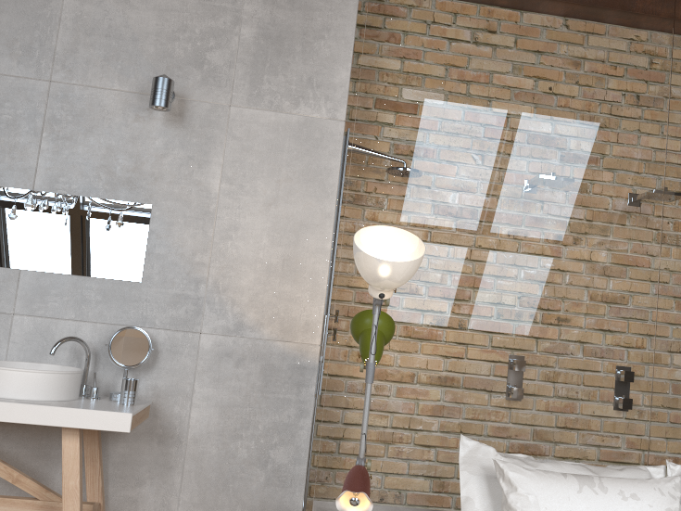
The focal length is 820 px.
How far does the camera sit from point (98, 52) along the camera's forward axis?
4070mm

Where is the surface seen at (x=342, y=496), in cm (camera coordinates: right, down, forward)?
(1, 84, 290)

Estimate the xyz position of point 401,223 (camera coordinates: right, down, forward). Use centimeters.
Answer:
(26, -13, 348)

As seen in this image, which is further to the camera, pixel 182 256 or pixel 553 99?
pixel 182 256

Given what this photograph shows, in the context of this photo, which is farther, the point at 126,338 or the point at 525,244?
the point at 126,338

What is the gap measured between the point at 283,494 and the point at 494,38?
2.34 m

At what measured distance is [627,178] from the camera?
3588 mm

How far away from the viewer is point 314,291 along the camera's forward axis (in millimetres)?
4060

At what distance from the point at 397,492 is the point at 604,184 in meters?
1.60

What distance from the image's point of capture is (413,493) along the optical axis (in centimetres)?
339

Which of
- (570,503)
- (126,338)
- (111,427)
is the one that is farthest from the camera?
(126,338)

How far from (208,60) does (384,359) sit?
177 cm

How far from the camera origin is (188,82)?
13.4ft

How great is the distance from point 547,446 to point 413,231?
1069mm

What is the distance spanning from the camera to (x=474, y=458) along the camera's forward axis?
3165 millimetres

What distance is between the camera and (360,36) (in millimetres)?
4624

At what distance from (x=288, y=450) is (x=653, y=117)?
2.30 m

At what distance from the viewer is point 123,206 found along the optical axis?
13.2 ft

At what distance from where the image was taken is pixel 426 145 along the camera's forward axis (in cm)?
352

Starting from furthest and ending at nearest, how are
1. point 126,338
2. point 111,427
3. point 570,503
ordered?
point 126,338
point 111,427
point 570,503

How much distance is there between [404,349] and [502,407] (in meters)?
0.49

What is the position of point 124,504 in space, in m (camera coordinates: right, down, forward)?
(-1.00, 1.15, 3.90)

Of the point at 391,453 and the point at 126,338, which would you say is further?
the point at 126,338
